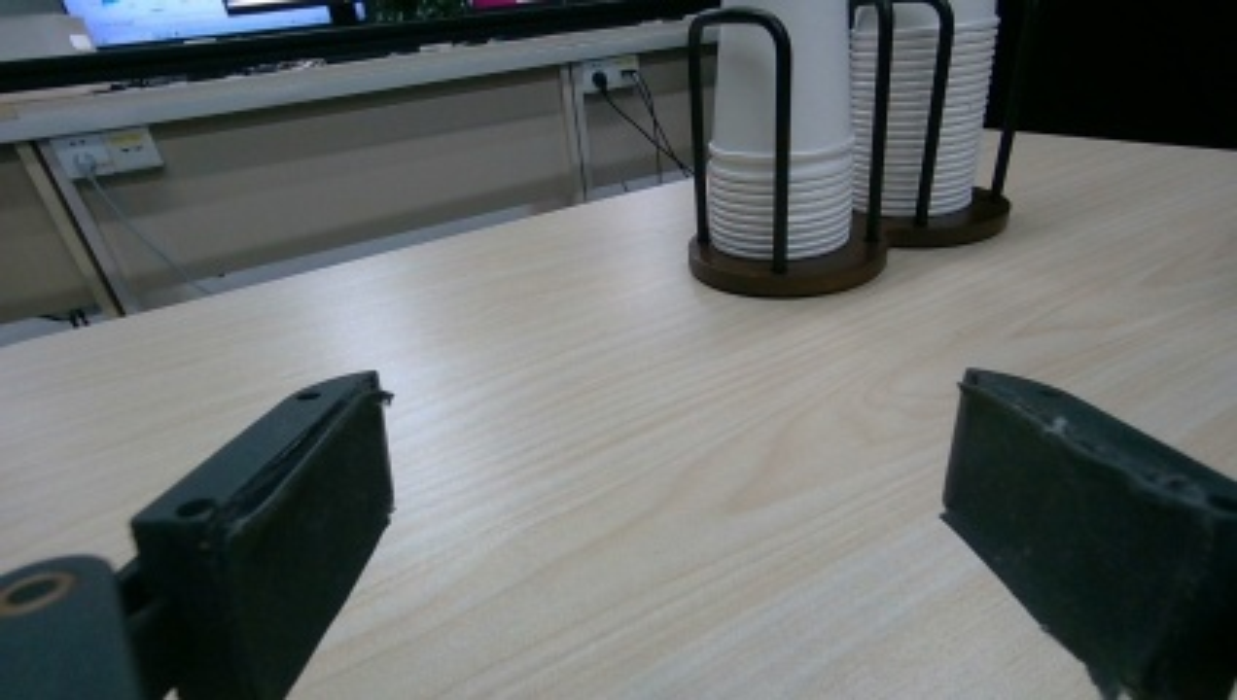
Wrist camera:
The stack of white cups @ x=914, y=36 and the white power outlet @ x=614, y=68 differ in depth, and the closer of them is the stack of white cups.
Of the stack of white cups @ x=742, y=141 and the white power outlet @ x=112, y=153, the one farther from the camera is the white power outlet.
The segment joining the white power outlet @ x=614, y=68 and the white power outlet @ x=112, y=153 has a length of 1.08 m.
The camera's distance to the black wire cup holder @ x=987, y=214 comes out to 0.36 m.
